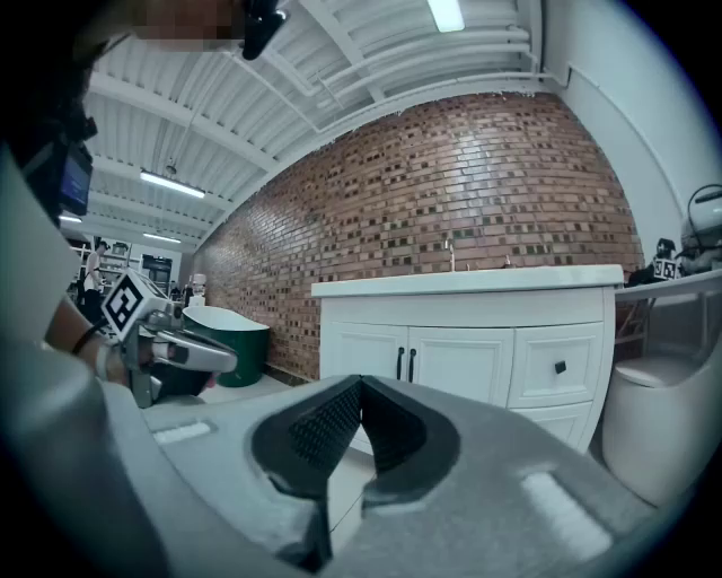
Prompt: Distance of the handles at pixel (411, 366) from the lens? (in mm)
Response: Approx. 457 millimeters.

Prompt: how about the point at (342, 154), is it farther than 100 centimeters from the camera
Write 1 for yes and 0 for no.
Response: 1

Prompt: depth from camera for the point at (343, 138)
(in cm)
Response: Approx. 142.5 centimeters.

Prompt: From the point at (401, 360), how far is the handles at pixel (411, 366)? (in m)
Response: Approx. 0.034 meters.

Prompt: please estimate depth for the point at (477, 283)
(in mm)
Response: Approx. 376 millimeters.

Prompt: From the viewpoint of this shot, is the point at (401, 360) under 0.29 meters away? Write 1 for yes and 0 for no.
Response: 0

